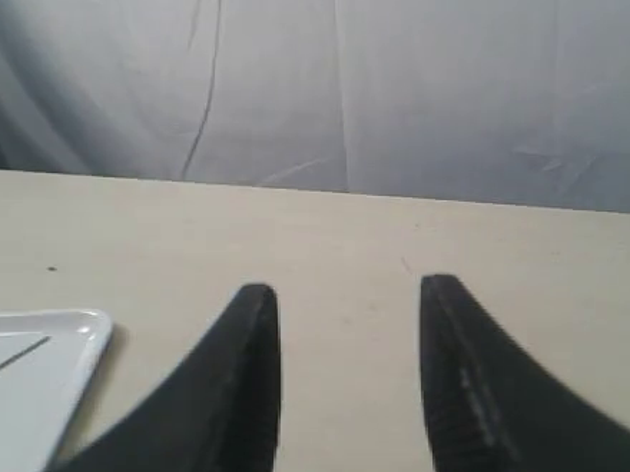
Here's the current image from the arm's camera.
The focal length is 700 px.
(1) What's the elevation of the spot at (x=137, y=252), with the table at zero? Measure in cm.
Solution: approx. 0.0 cm
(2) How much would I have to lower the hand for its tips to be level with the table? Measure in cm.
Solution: approx. 22.7 cm
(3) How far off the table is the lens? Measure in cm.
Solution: approx. 29.8 cm
